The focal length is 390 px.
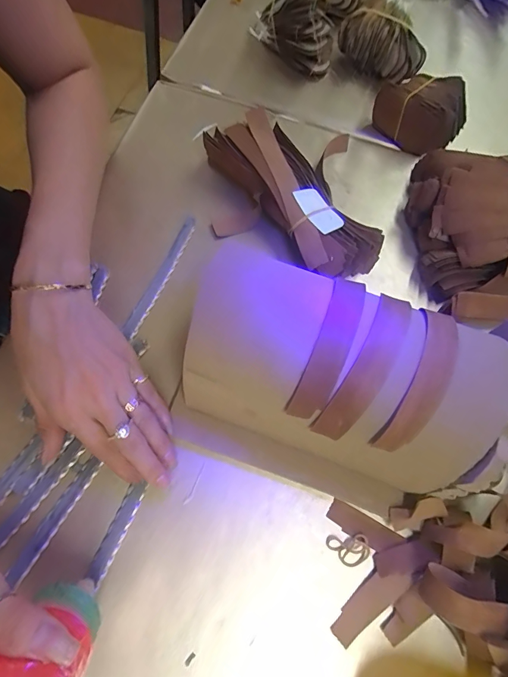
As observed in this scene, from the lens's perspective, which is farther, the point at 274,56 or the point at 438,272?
the point at 274,56

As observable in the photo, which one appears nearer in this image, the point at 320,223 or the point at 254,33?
the point at 320,223

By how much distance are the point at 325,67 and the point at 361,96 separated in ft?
0.17

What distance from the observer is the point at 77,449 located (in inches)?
11.59

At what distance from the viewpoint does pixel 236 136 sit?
360mm

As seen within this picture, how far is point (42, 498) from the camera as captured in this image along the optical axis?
0.28 m

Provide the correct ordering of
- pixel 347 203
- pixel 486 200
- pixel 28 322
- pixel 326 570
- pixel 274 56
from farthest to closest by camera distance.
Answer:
pixel 274 56 → pixel 347 203 → pixel 486 200 → pixel 326 570 → pixel 28 322

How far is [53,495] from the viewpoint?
28.4 cm

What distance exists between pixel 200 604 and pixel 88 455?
133mm

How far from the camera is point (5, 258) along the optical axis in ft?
1.18

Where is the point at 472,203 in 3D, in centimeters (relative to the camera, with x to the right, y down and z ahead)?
(18.6, -11.5, 33.1)

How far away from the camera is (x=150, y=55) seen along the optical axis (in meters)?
1.01

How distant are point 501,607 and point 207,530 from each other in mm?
196

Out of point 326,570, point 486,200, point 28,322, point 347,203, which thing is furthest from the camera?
point 347,203

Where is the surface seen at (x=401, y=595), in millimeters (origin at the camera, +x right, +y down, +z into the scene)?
(104, 182, 274)

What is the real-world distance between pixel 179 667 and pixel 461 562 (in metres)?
0.20

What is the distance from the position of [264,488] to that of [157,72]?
114.0cm

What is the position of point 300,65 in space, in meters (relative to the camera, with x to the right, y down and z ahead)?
(0.053, -0.313, 0.445)

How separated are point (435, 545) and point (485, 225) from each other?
0.25 m

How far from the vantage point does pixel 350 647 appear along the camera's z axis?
26.7 cm

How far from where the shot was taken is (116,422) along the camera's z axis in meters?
0.26

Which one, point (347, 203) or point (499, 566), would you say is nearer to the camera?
point (499, 566)

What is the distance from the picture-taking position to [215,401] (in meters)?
0.27
